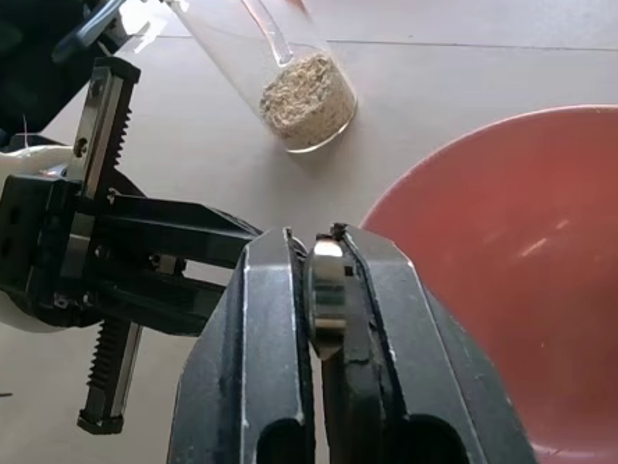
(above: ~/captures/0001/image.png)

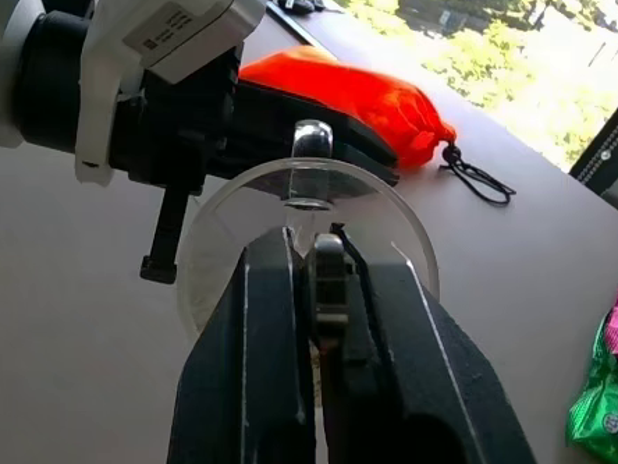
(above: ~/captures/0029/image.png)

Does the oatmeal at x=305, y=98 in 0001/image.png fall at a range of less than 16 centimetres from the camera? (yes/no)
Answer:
No
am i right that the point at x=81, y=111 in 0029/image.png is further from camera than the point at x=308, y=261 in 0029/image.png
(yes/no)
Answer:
Yes
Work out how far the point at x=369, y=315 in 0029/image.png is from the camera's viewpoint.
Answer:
7.3 centimetres
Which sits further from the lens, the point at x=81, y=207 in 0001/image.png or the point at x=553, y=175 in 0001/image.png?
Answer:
The point at x=553, y=175 in 0001/image.png
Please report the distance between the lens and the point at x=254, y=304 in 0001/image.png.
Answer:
7.2 centimetres
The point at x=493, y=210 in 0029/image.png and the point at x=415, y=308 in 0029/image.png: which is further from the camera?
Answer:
The point at x=493, y=210 in 0029/image.png
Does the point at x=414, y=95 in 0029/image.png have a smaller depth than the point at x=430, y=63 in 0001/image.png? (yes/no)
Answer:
No
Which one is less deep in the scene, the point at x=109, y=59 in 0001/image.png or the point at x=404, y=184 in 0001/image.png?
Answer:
The point at x=109, y=59 in 0001/image.png
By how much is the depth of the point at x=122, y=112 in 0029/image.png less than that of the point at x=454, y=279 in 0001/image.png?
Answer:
5.1 centimetres
